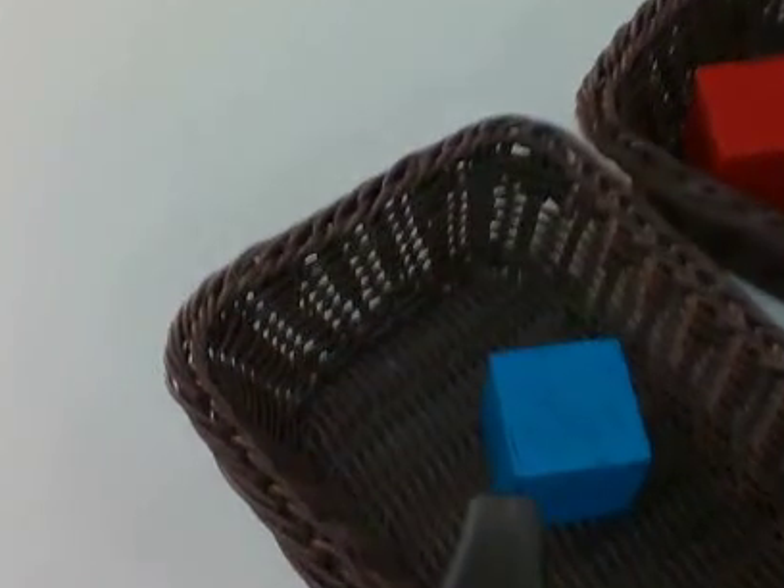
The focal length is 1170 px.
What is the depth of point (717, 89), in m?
0.498
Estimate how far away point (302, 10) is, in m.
0.622
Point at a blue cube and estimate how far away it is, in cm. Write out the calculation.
Pixel: (565, 439)
Edges: (553, 346), (578, 519)
Span in pixels = sqrt((578 - 553)**2 + (519 - 346)**2) = 175 px
Actual span ~ 6.6 cm
Depth = focal length * actual span / span in pixels = 1170 * 6.6 / 175 = 44.1 cm
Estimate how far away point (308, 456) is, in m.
0.458
